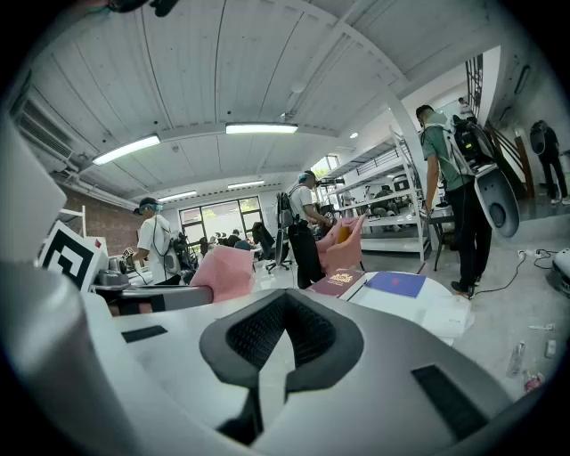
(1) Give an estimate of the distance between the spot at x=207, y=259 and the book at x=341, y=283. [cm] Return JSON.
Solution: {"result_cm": 47}
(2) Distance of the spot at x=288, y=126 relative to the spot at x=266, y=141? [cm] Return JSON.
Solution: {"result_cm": 98}
